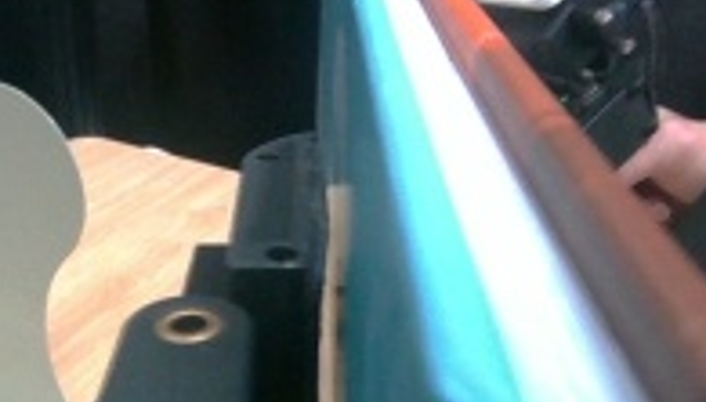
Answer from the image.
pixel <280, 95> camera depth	158.6 cm
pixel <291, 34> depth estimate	152.5 cm
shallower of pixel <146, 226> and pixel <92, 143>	pixel <146, 226>
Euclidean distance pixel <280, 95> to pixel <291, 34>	13.1 cm
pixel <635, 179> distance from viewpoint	38.1 cm
